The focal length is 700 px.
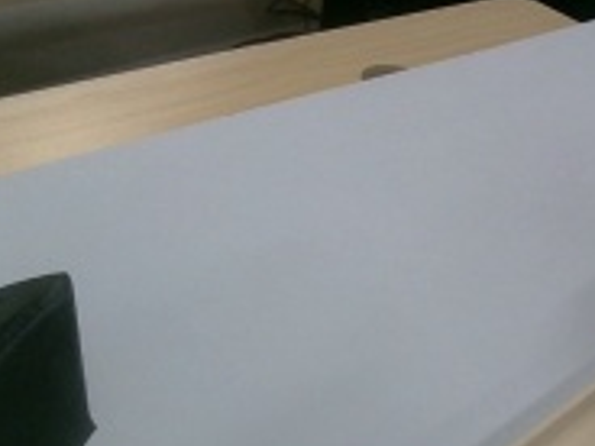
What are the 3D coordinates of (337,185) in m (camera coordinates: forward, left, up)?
(0.360, -0.021, 0.019)

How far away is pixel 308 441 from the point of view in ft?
0.789

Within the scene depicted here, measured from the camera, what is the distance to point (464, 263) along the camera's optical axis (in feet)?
1.061

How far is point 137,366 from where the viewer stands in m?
0.257

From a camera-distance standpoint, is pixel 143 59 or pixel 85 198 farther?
pixel 143 59

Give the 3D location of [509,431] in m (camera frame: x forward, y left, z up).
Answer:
(0.252, -0.078, -0.077)

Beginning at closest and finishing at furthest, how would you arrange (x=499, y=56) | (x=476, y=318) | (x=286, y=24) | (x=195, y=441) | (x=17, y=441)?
(x=17, y=441), (x=195, y=441), (x=476, y=318), (x=499, y=56), (x=286, y=24)

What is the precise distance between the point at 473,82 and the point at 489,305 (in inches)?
8.51

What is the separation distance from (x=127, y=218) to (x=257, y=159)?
0.259ft

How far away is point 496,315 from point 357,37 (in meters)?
0.314

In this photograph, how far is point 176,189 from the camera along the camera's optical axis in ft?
1.125

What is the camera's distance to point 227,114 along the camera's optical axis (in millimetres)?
438

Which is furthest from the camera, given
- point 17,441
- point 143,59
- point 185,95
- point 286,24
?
point 286,24

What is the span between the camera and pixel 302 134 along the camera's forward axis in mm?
394

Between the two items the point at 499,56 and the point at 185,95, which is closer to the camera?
the point at 185,95

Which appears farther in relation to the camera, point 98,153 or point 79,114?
point 79,114

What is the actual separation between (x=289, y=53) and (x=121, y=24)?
1.566m

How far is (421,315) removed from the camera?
0.294 m

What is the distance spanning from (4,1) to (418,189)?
1.348 meters

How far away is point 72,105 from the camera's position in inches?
16.69

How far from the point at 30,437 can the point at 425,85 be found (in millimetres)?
413

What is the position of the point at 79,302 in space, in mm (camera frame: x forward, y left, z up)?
(280, 85, -31)

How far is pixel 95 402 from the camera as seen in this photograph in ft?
0.802
